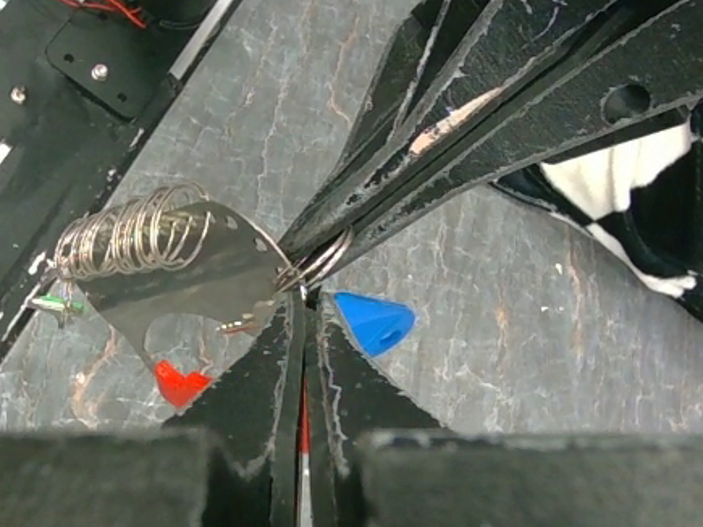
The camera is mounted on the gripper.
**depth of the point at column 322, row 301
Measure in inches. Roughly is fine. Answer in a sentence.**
The distance from the camera to the point at column 322, row 301 is 5 in.

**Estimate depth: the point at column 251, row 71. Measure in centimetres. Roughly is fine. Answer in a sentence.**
The depth of the point at column 251, row 71 is 51 cm.

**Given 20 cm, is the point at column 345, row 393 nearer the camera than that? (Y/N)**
Y

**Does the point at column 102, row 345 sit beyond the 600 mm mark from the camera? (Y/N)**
N

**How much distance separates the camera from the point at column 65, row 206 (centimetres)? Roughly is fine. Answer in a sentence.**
Measured from the camera, the point at column 65, row 206 is 42 cm away.

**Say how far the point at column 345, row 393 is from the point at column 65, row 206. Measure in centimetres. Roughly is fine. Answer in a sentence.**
The segment joining the point at column 345, row 393 and the point at column 65, row 206 has a length of 38 cm.

